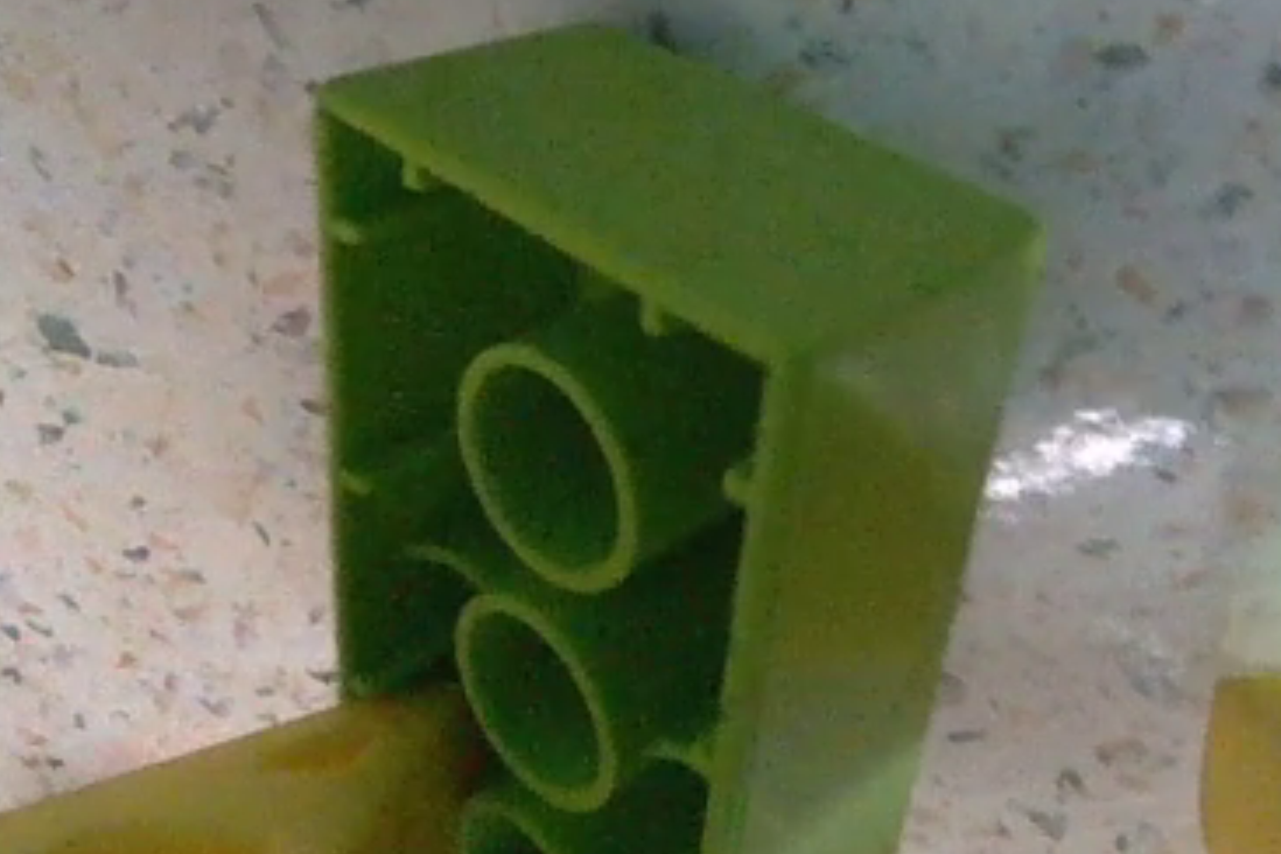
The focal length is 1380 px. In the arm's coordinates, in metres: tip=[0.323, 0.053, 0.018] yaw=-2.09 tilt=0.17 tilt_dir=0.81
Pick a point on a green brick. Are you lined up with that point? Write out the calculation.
Green brick: pixel (638, 414)
Where the gripper would land: (848, 746)
Gap right in the image ≈ -0.007 m
Gap up in the image ≈ 0.038 m
Image right, in the arm's axes = (cos(yaw), sin(yaw)) = (cos(-2.09), sin(-2.09)) = (-0.496, -0.868)
Image up, in the arm's axes = (-sin(yaw), cos(yaw)) = (0.868, -0.496)
Move = gap right * image right + gap up * image up = -0.007 * (-0.496, -0.868) + 0.038 * (0.868, -0.496) = (0.036, -0.013) m
Goal = tip + move = (0.323, 0.053) + (0.036, -0.013) = (0.359, 0.040) m
Distance to move = sqrt(0.036^2 + (-0.013)^2) = 0.038 m
Lined up (within 0.02 m)? 0.038 >= 0.02, so no
